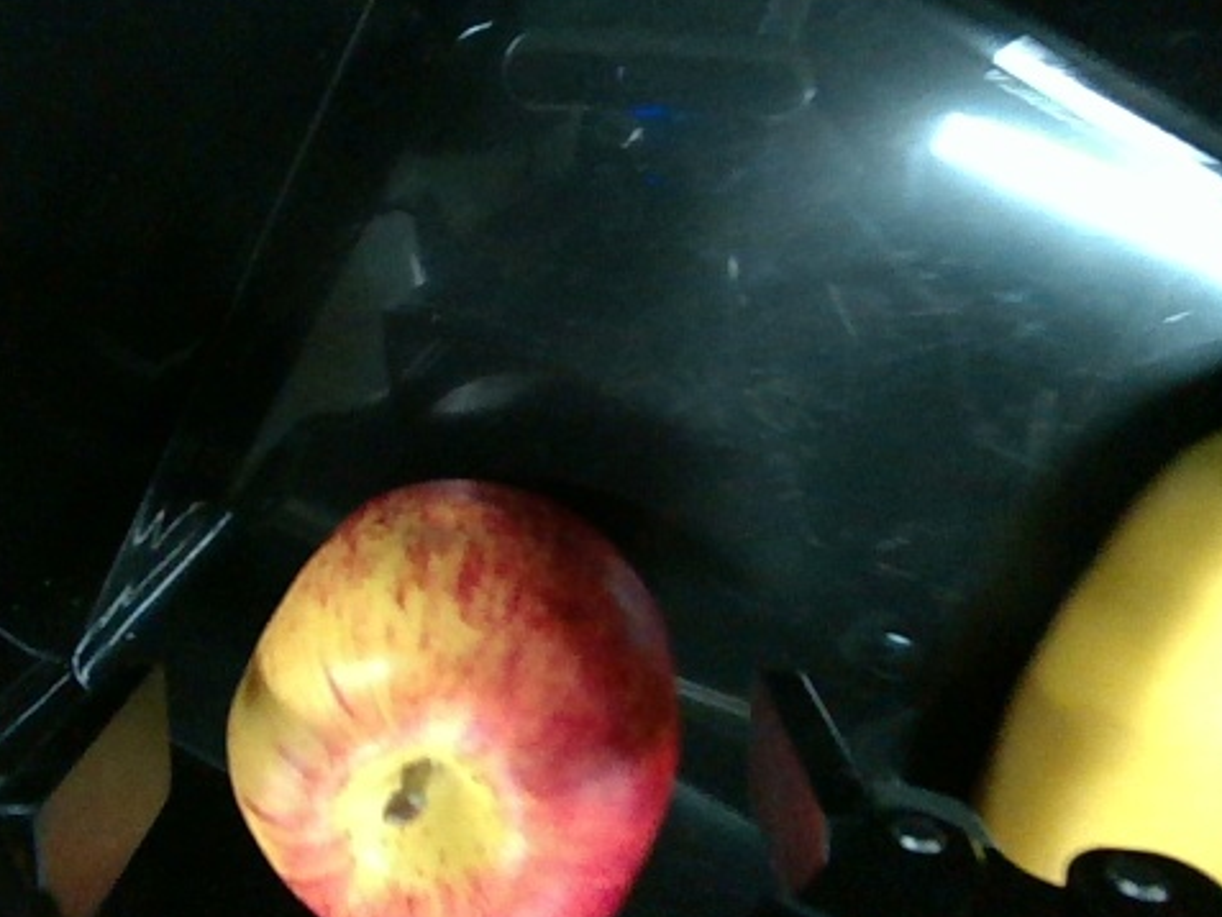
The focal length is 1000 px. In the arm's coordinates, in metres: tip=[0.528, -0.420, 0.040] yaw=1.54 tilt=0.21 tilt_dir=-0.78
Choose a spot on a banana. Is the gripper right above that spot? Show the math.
Banana: at (1169, 713)
Where the gripper would land: (458, 721)
Offset right in the image ≈ 0.112 m
Offset up in the image ≈ 0.005 m
Image right, in the arm's axes = (cos(yaw), sin(yaw)) = (cos(1.54), sin(1.54)) = (0.031, 1.000)
Image up, in the arm's axes = (-sin(yaw), cos(yaw)) = (-1.000, 0.031)
Move = offset right × image right + offset up × image up = 0.112 × (0.031, 1.000) + 0.005 × (-1.000, 0.031) = (-0.002, 0.112) m
Goal = tip + move = (0.528, -0.420) + (-0.002, 0.112) = (0.526, -0.308) m
Length of the move = √((-0.002)² + 0.112²) = 0.112 m
Lined up (within 0.02 m)? 0.112 ≥ 0.02, so no
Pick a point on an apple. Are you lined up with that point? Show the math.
Apple: at (452, 721)
Where the gripper would land: (458, 721)
Offset right in the image ≈ 0.004 m
Offset up in the image ≈ 0.015 m
Image right, in the arm's axes = (cos(yaw), sin(yaw)) = (cos(1.54), sin(1.54)) = (0.031, 1.000)
Image up, in the arm's axes = (-sin(yaw), cos(yaw)) = (-1.000, 0.031)
Move = offset right × image right + offset up × image up = 0.004 × (0.031, 1.000) + 0.015 × (-1.000, 0.031) = (-0.015, 0.004) m
Goal = tip + move = (0.528, -0.420) + (-0.015, 0.004) = (0.513, -0.416) m
Length of the move = √((-0.015)² + 0.004²) = 0.016 m
Lined up (within 0.02 m)? 0.016 < 0.02, so yes
